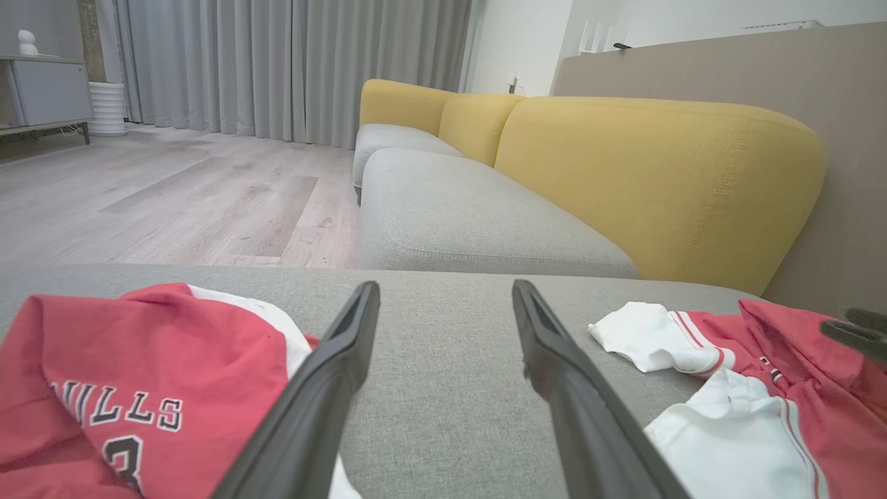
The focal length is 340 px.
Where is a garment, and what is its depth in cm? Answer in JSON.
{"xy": [146, 375], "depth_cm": 15.1}
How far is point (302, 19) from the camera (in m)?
2.845
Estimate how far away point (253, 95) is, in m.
2.997
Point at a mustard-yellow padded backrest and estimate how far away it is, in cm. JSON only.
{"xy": [688, 177], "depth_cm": 67.3}
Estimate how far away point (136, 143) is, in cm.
220.4
